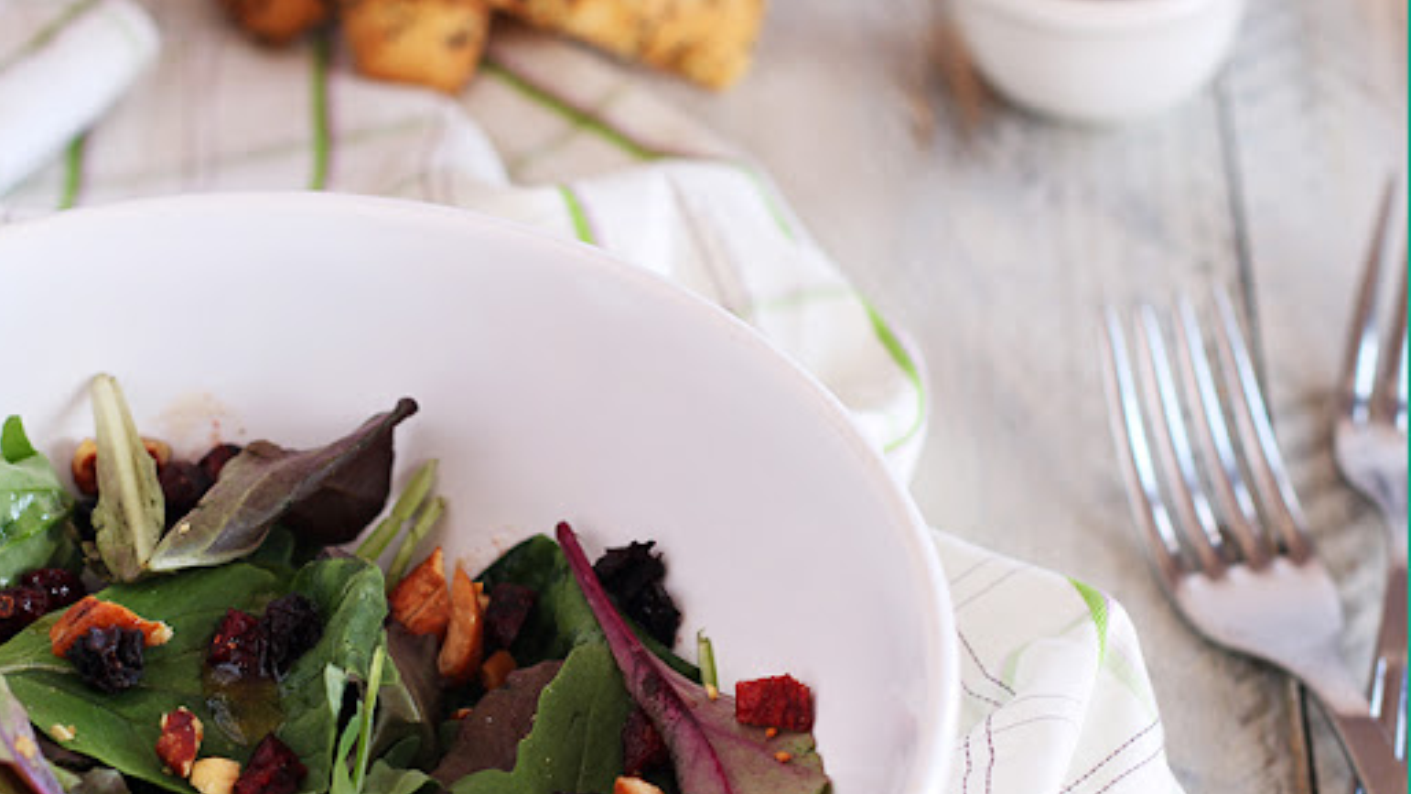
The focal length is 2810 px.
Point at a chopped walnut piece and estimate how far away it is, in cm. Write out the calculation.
Pixel: (102, 619)
Opposite edges: (50, 627), (171, 627)
Size in the image = 171 − 50 = 121 px
True size ≈ 1.6 cm
Depth = focal length × true size / size in the image = 2810 × 1.6 / 121 = 37.2 cm
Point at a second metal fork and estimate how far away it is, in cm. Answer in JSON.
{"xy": [1239, 528], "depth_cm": 48.0}
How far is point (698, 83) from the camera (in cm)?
59.6
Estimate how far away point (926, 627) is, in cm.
34.6
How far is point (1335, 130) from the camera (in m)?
0.59
